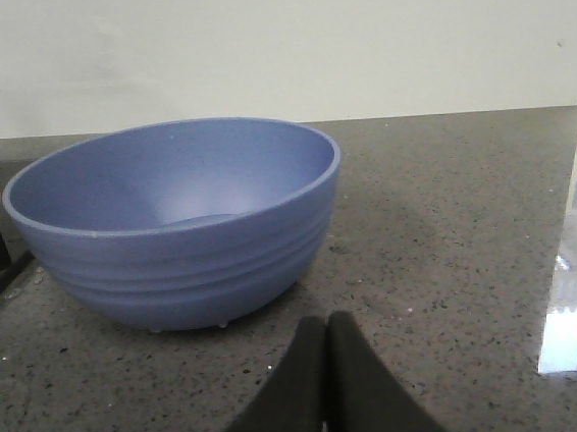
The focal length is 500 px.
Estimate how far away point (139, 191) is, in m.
0.299
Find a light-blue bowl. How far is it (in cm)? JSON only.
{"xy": [103, 206], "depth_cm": 27.9}
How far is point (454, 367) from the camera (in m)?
0.210
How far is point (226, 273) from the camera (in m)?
0.192
